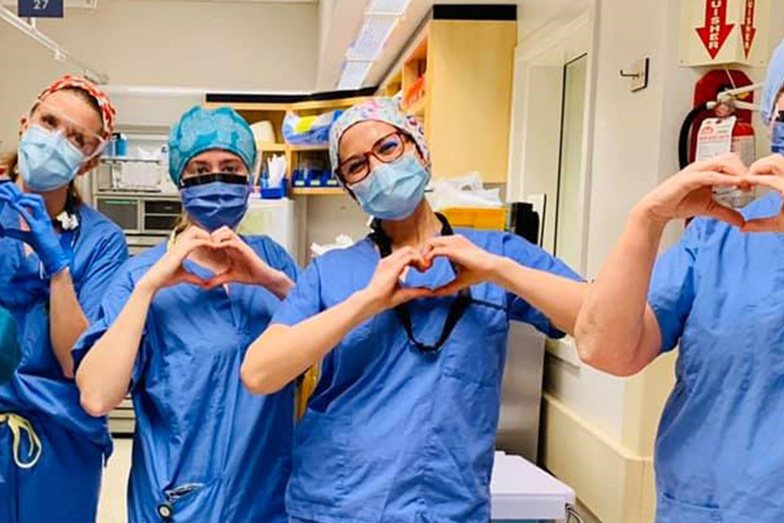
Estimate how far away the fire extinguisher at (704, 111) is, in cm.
168.9
